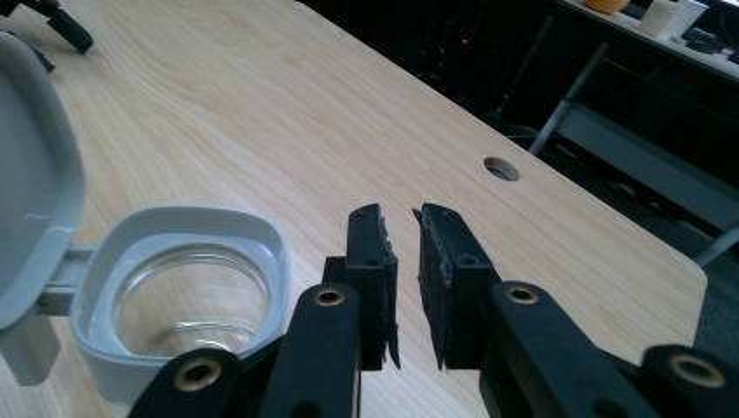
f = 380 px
Question: what depth is the spot at pixel [51, 49] at
Roughly is fine. Reply in plain English.
Answer: 404 millimeters.

Question: Where along the depth axis is the spot at pixel [316, 162], counting from the camera? Roughly is fine. Reply in plain English.
Answer: The spot at pixel [316, 162] sits about 385 millimeters away.

Question: Where along the depth axis is the spot at pixel [368, 272], counting from the camera? Roughly is fine. Reply in plain English.
Answer: The camera is 77 millimeters from the spot at pixel [368, 272].

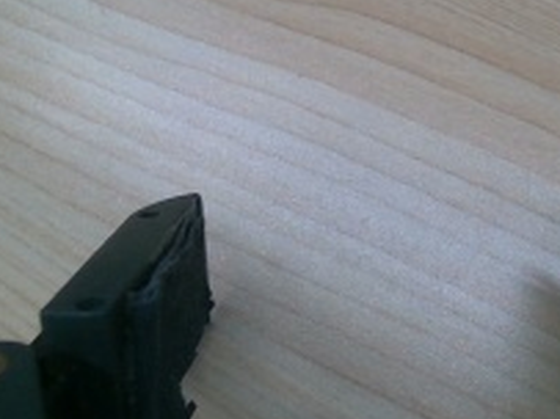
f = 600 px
Question: what depth is the spot at pixel [100, 202] at
Roughly is fine. Reply in plain English.
Answer: 121 millimeters.

Question: Where along the depth axis is the spot at pixel [106, 73], counting from the camera? Roughly is fine. Reply in plain English.
Answer: The spot at pixel [106, 73] sits about 134 millimeters away.

Question: Where along the depth axis is the spot at pixel [346, 158], counting from the camera? Roughly is fine. Reply in plain English.
Answer: The camera is 121 millimeters from the spot at pixel [346, 158].

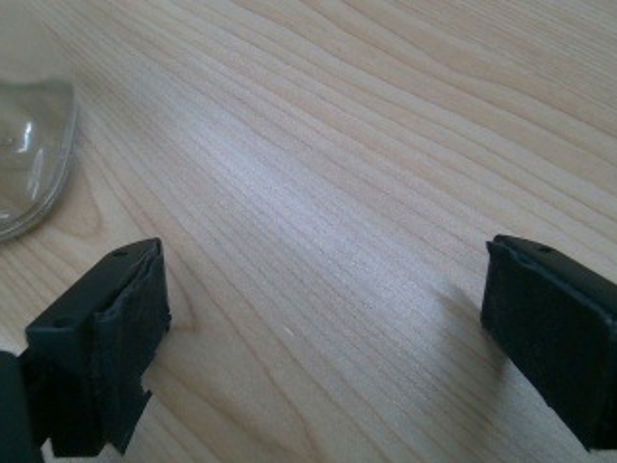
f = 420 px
Question: what depth is the spot at pixel [33, 222] at
Roughly is fine. Reply in plain English.
Answer: 115 millimeters.

Question: Where along the depth axis is the spot at pixel [348, 350], counting from the camera? Roughly is fine. Reply in plain English.
Answer: The spot at pixel [348, 350] sits about 103 millimeters away.

Question: Where along the depth axis is the spot at pixel [444, 292], counting from the camera? Roughly is fine. Reply in plain English.
Answer: The camera is 111 millimeters from the spot at pixel [444, 292].

